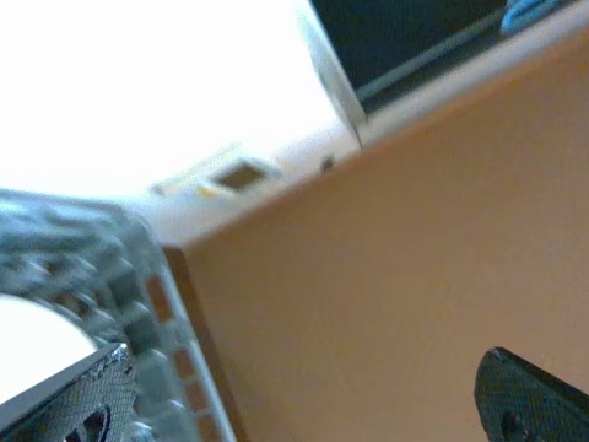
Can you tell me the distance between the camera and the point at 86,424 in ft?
0.257

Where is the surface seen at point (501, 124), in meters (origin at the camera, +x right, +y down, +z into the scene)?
(0.320, -0.149, 0.603)

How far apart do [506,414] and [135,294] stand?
46.8cm

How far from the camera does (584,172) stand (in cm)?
55.5

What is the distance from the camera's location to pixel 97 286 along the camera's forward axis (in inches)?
18.34

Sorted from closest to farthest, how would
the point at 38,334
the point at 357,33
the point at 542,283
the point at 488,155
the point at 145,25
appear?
the point at 145,25 < the point at 38,334 < the point at 357,33 < the point at 542,283 < the point at 488,155

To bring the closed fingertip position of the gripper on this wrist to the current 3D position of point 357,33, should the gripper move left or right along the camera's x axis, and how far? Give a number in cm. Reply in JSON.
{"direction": "right", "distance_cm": 7.8}

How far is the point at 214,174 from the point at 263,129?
0.081 meters

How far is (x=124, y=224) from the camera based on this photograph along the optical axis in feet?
1.577

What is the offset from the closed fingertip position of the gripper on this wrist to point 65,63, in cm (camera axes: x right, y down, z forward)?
(-16.0, -14.4, 18.2)

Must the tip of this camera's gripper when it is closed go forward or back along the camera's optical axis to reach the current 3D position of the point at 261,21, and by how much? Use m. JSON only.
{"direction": "forward", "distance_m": 0.220}

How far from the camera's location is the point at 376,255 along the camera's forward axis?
2.095ft

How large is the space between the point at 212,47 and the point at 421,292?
46.2 centimetres

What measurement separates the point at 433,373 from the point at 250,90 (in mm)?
477

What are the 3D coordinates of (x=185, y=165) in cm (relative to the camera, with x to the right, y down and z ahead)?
(-12.6, -6.5, 46.8)

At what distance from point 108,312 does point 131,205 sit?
13.3 cm

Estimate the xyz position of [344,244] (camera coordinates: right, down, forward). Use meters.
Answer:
(0.083, 0.040, 0.659)

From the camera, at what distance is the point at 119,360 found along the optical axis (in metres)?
0.090

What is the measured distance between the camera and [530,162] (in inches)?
22.89

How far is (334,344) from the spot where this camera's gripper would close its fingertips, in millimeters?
575

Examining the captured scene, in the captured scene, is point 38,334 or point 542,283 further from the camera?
point 542,283

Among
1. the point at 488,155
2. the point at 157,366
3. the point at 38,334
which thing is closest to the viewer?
the point at 38,334

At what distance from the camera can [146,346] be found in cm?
46.1

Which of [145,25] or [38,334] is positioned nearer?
[145,25]

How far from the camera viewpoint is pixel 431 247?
2.010 feet

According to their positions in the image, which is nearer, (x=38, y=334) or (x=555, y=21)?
(x=38, y=334)

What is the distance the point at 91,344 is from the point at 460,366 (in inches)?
19.24
